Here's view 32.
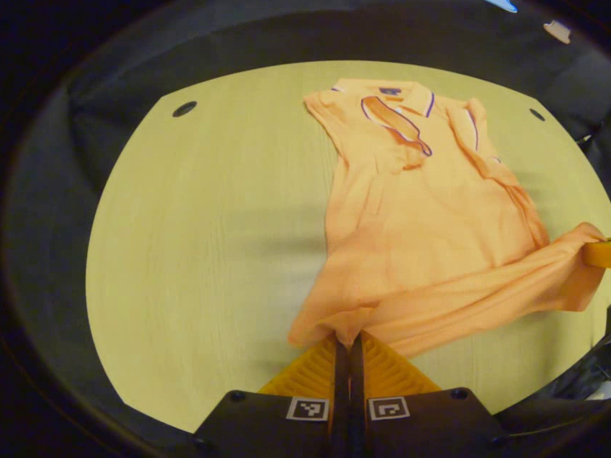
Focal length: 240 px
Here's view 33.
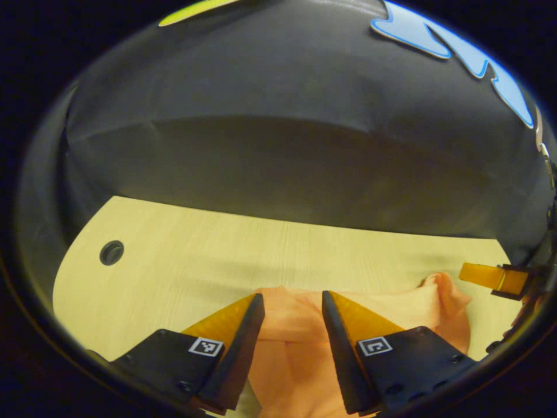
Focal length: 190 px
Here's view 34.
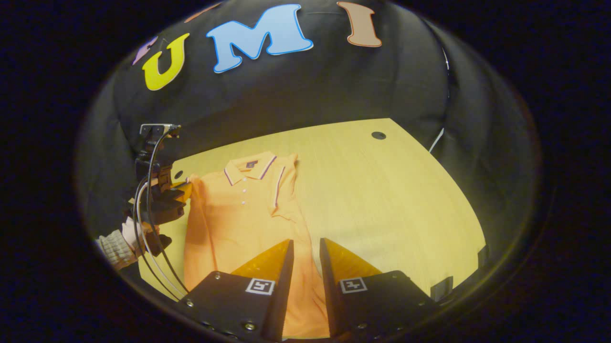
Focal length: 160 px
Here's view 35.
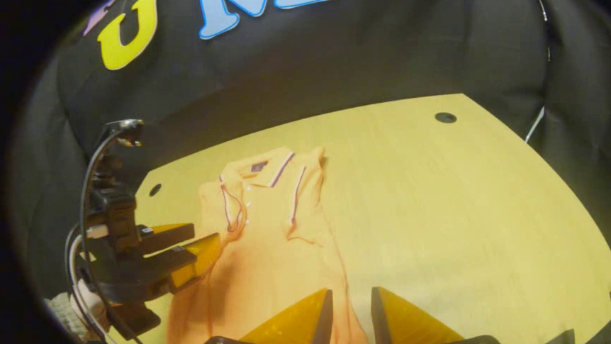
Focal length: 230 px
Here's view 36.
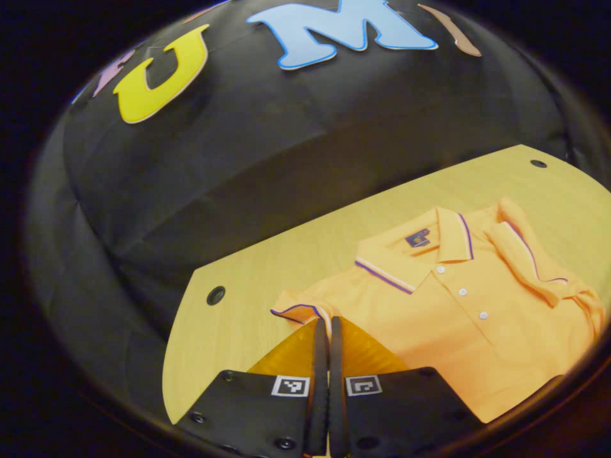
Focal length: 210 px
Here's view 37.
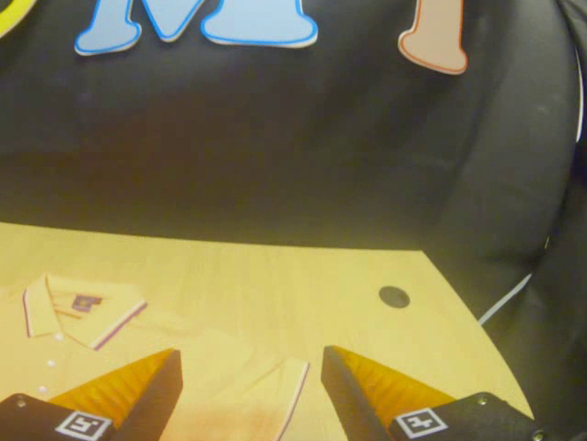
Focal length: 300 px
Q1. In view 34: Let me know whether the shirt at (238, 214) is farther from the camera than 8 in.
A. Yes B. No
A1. A

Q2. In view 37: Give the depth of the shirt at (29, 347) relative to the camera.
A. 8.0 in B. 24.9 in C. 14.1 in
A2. A

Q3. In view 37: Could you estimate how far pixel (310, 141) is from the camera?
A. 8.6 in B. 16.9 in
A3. B

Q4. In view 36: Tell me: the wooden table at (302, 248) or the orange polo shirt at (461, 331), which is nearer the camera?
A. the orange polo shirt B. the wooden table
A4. A

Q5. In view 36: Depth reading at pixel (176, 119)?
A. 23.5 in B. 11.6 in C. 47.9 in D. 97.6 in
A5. B

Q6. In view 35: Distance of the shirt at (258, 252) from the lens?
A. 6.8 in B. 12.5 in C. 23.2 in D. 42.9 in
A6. B

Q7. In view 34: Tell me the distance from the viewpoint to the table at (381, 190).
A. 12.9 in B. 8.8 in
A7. A

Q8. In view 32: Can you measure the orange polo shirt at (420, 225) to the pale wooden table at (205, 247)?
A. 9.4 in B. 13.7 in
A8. A

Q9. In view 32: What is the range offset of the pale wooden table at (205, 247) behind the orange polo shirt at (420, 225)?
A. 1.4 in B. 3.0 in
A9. A

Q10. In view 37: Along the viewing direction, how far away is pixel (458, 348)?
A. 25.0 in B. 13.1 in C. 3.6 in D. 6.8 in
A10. B

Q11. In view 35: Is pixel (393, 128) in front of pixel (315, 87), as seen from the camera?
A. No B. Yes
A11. B

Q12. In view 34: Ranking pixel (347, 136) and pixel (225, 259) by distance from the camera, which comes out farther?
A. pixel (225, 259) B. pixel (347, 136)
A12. B

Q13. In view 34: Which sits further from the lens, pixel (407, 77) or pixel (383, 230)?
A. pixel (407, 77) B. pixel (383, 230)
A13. A

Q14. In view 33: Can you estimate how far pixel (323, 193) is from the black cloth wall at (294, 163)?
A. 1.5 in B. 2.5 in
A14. B

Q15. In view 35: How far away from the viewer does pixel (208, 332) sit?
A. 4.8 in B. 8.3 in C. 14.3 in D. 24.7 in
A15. B

